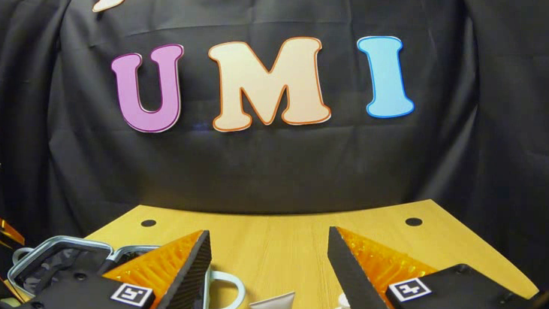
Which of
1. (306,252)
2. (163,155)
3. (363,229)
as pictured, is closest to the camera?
(306,252)

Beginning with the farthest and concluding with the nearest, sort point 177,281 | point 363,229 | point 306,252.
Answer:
point 363,229, point 306,252, point 177,281

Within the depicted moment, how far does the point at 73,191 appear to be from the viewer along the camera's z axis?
83.3cm

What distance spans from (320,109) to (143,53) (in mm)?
668

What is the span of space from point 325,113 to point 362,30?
371mm

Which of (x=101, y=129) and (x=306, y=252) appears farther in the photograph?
(x=101, y=129)

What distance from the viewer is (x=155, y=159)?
2.571ft

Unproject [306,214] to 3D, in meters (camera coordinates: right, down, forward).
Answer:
(0.115, 0.246, 0.832)

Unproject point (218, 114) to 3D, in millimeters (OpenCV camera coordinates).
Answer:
(-181, -143, 744)

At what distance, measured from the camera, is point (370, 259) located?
0.108 metres

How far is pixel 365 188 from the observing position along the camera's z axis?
797mm

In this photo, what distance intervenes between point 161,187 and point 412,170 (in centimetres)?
93.1

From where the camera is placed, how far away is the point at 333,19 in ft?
2.258

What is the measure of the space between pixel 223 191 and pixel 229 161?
0.130 m

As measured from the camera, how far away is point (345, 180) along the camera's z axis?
0.789 metres

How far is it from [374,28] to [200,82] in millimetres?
648

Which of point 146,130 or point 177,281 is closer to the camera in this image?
point 177,281

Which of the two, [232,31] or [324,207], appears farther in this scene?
[324,207]

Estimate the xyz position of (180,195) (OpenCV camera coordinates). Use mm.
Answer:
(-344, 178, 830)

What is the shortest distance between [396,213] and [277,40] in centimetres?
79.2

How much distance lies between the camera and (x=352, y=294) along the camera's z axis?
96 millimetres

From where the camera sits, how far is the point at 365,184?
2.599 ft

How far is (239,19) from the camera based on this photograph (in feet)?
2.272
